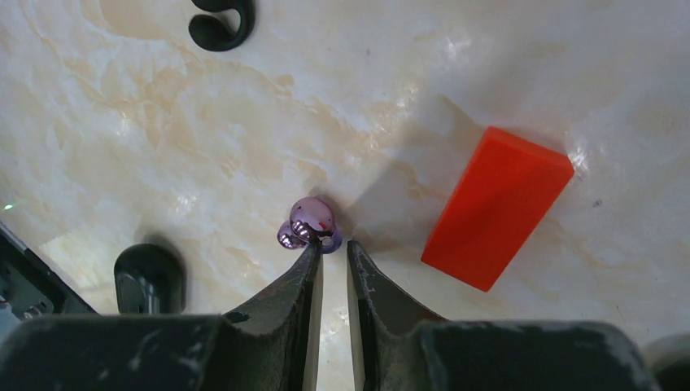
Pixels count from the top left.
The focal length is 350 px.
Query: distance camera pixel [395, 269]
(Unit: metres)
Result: 0.148 m
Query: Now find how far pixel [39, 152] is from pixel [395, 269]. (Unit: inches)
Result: 9.0 in
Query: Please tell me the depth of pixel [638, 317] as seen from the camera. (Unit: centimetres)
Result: 11.7 cm
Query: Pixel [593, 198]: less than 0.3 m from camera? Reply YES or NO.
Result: YES
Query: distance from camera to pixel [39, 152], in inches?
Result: 8.5 in
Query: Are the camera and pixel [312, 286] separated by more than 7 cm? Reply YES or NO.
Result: YES
